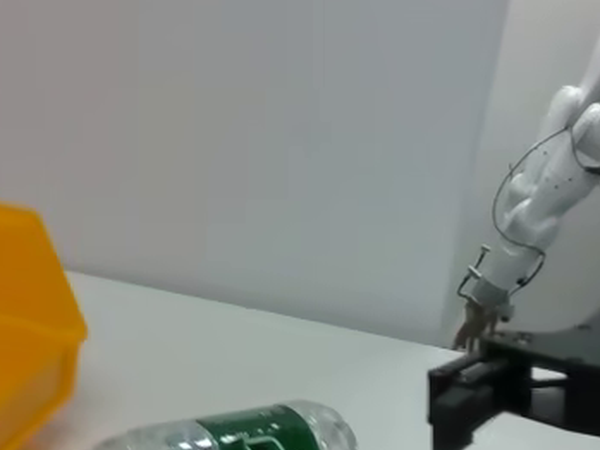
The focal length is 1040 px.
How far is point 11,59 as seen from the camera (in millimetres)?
833

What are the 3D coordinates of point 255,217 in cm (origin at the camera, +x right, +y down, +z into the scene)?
(-3.6, -0.6, 83.5)

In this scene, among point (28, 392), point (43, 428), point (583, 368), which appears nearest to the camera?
point (583, 368)

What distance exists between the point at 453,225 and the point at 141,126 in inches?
10.08

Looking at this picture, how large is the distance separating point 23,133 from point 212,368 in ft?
0.920

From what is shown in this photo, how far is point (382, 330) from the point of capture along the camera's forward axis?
842mm

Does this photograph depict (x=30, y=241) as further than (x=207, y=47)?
No

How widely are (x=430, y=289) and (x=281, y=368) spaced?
0.169 m

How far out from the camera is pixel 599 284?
2409 mm

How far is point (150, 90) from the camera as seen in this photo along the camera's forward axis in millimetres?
823

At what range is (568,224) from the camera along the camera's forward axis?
94.37 inches

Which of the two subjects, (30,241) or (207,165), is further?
(207,165)

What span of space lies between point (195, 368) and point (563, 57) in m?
1.969

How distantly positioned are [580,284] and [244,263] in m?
1.715

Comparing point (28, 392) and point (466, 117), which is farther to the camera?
point (466, 117)

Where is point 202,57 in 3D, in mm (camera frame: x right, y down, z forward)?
(-76, -129, 813)

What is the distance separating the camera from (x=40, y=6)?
0.820 m

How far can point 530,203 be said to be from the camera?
1.874 meters

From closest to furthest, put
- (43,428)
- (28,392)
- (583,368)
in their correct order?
(583,368) < (28,392) < (43,428)

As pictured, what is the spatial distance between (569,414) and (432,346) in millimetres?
397

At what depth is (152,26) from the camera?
2.665 ft

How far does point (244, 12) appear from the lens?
80.1cm

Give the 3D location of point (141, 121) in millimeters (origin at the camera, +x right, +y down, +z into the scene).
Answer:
(-125, -83, 830)
